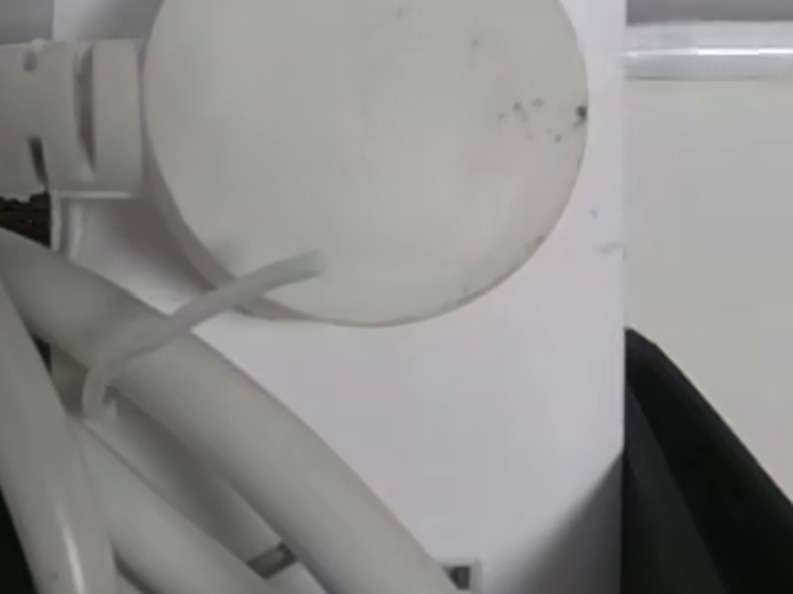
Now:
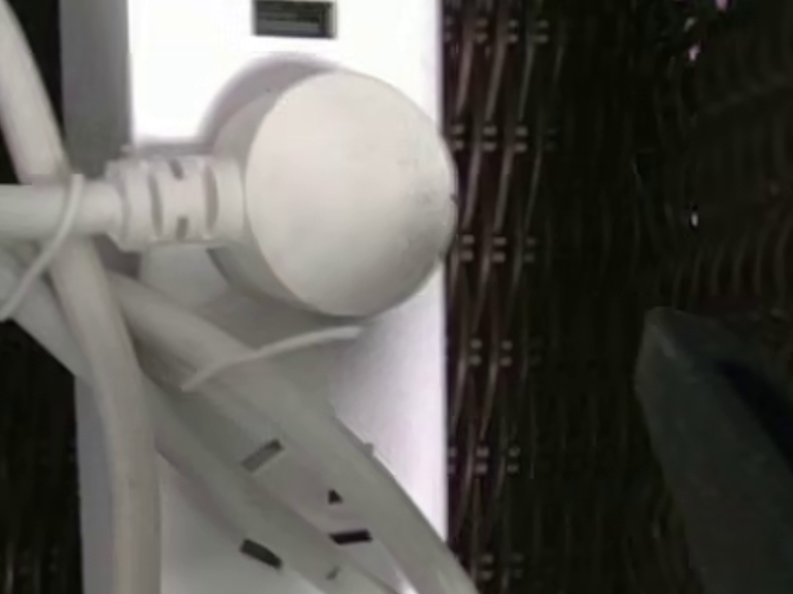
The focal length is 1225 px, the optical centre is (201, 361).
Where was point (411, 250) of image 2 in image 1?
moved
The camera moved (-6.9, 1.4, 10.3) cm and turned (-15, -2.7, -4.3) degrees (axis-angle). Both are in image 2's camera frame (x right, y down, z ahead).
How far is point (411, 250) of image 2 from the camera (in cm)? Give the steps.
Match in image 1: it moved, so can't triangulate
Depth by eye ≈ 17.4 cm
